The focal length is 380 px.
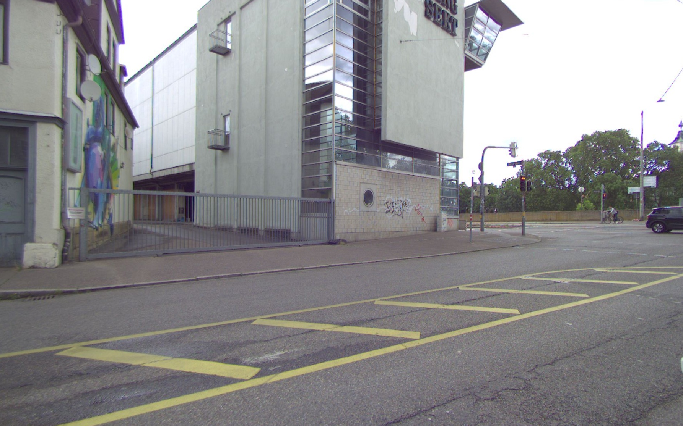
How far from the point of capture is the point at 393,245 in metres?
15.4

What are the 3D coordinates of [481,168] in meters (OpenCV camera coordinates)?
(9.72, -3.01, 26.38)

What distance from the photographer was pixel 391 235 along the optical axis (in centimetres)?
1930

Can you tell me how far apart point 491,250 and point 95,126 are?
15339 millimetres

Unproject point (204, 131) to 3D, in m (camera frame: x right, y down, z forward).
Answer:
(-9.60, -5.48, 26.21)

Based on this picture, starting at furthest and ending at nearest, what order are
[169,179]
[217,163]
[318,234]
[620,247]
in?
[169,179] → [217,163] → [318,234] → [620,247]

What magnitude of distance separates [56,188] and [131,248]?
3.60m

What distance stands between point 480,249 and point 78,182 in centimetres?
1383

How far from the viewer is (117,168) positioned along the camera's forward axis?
18.9 m

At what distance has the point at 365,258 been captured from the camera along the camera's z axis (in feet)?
39.1

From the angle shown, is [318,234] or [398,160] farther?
[398,160]

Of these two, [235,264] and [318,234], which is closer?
[235,264]

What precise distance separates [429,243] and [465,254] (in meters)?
3.38

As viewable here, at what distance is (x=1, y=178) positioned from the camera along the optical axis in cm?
911

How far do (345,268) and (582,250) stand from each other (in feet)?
28.1

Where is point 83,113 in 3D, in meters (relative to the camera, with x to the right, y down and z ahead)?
(-8.61, -3.20, 12.38)

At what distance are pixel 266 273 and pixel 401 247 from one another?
6.90 metres

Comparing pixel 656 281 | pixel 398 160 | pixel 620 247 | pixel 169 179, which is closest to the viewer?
pixel 656 281

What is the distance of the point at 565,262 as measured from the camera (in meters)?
9.90

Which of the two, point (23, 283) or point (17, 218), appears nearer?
point (23, 283)

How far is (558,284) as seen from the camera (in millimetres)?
7367

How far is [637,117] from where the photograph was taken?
40045 millimetres

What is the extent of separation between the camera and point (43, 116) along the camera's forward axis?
9.24 metres
